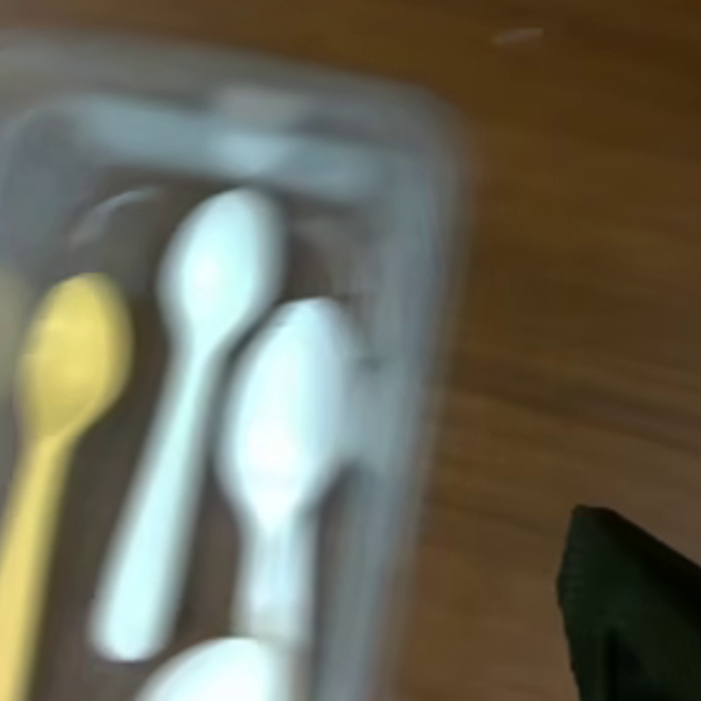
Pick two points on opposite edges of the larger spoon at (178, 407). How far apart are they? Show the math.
Actual size ≈ 16.4 cm
Endpoints: (103, 653), (246, 190)
Size in the image = √((246 − 103)² + (653 − 190)²) = 485 px
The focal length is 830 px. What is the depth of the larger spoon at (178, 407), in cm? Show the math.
Depth = focal length × actual size ÷ size in the image = 830 × 16.4 ÷ 485 = 28.1 cm
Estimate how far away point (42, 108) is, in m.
0.31
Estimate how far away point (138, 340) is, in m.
0.29
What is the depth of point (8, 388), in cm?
29.4
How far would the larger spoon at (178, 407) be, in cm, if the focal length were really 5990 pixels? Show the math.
Depth = focal length × actual size ÷ size in the image = 5990 × 16.4 ÷ 485 = 202.5 cm
